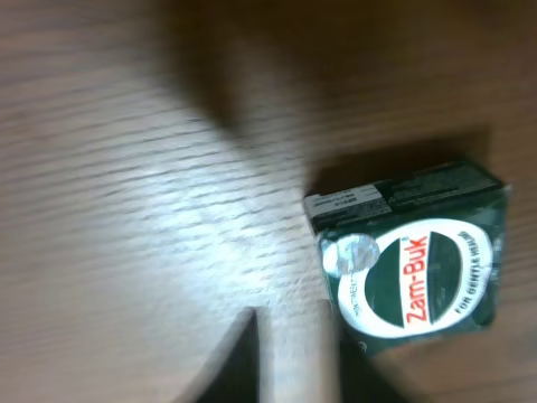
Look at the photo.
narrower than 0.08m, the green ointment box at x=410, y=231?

yes

